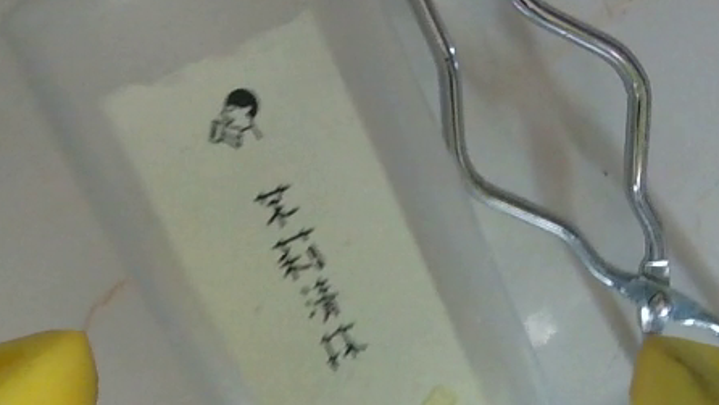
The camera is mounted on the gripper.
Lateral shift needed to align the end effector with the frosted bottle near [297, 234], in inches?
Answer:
left: 0.4 inches
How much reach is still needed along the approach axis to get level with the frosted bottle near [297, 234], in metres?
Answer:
0.008 metres
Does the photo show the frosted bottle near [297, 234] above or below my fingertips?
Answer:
above
